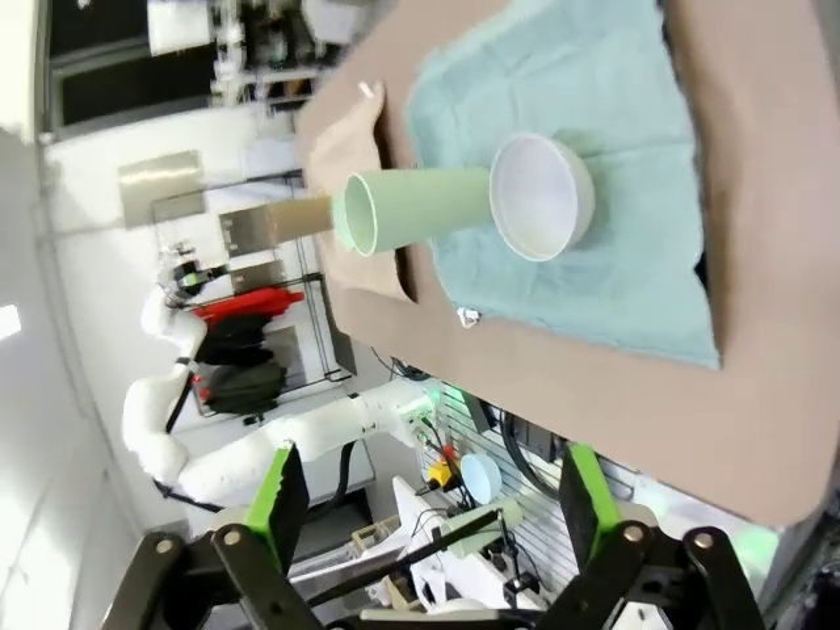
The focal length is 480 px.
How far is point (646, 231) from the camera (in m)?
0.361
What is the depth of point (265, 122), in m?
3.842
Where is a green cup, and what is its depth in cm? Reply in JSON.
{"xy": [395, 209], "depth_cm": 44.6}
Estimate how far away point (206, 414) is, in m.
4.098
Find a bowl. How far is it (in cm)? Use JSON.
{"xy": [541, 183], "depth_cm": 42.5}
